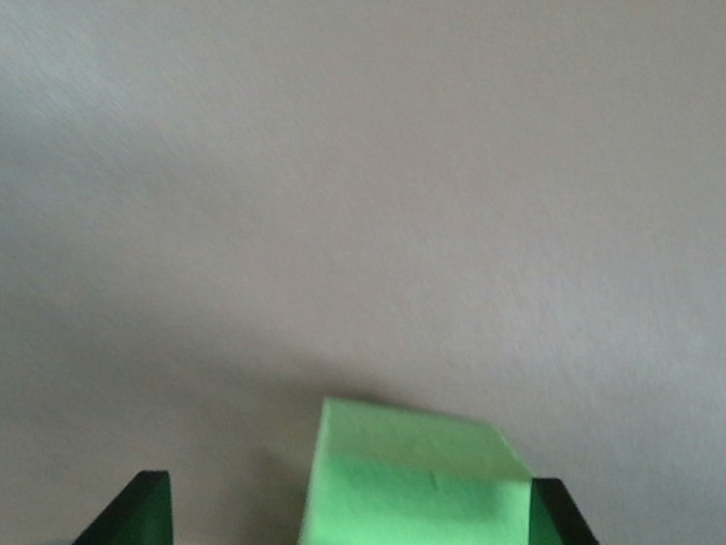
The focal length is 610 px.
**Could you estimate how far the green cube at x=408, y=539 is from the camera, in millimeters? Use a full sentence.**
Measured from the camera, the green cube at x=408, y=539 is 151 millimeters away.

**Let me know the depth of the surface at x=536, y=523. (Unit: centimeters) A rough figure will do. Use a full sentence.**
The surface at x=536, y=523 lies at roughly 14 centimeters from the camera.

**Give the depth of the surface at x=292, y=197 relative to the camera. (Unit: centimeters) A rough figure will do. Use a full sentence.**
Along the camera's viewing axis, the surface at x=292, y=197 is 21 centimeters out.

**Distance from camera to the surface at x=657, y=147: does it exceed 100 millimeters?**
yep

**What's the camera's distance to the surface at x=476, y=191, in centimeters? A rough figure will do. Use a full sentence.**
The z-distance from the camera to the surface at x=476, y=191 is 21 centimeters.

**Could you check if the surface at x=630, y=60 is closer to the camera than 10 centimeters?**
nope

